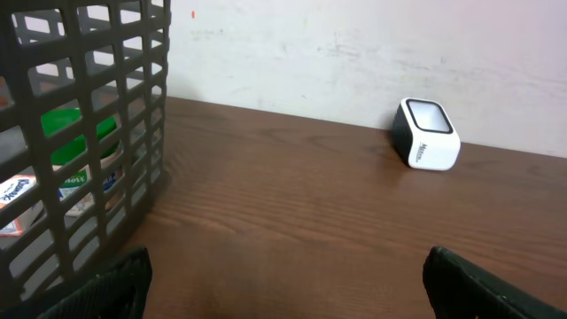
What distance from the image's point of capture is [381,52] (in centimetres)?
53.9

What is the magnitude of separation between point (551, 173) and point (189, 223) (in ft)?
2.220

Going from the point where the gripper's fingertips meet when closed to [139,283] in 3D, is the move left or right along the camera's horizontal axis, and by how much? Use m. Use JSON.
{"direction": "left", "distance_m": 0.048}

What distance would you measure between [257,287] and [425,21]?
51.9 centimetres

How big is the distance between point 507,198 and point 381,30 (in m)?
0.354

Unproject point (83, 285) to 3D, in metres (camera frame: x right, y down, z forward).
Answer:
(-0.049, 0.031, 0.070)

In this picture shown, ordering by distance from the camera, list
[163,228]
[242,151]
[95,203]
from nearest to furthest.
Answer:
[95,203] → [163,228] → [242,151]

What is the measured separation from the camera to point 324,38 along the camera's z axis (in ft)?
1.742

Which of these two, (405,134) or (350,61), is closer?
(405,134)

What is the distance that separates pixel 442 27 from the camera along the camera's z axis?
0.513m

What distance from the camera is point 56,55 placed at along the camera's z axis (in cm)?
13.7

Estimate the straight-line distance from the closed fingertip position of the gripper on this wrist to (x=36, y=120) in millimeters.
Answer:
133

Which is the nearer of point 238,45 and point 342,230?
point 342,230

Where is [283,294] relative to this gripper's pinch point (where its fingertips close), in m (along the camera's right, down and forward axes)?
(-0.001, 0.088, 0.164)

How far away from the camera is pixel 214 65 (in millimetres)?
568

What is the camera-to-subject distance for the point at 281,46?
54.3cm

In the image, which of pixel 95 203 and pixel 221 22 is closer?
pixel 95 203

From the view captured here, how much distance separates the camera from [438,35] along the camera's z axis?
520 mm

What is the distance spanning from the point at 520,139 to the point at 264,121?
558mm

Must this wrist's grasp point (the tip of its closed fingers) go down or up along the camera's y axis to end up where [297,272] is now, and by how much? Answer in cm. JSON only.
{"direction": "down", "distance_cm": 7.7}

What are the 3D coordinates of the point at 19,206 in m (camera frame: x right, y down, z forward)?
(-0.129, 0.022, 0.138)

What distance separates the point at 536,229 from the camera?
40.1cm

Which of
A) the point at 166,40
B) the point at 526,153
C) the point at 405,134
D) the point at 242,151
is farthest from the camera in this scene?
the point at 526,153

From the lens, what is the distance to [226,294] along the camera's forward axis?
25.1 cm

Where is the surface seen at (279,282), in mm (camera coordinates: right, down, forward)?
(-5, 115, 270)

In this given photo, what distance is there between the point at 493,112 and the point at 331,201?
45.2 cm

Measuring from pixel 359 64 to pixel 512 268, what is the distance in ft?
1.311
